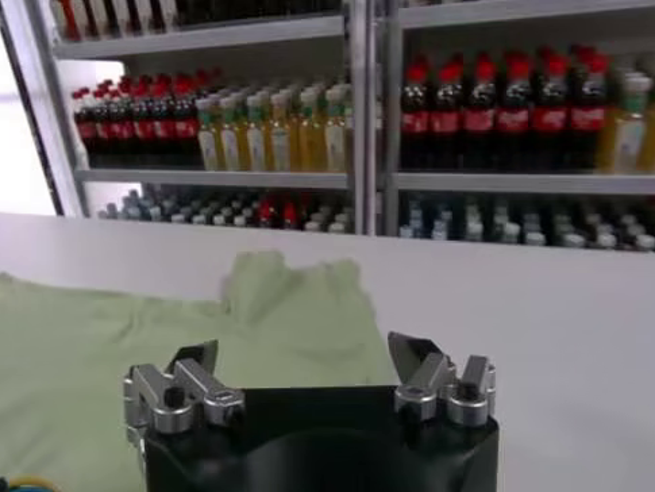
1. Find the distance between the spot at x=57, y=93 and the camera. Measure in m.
1.987 m
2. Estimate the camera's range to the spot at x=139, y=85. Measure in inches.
48.4 in
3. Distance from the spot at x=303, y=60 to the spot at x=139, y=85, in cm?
48.4 cm
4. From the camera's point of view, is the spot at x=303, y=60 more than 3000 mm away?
No
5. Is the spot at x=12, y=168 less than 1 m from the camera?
No
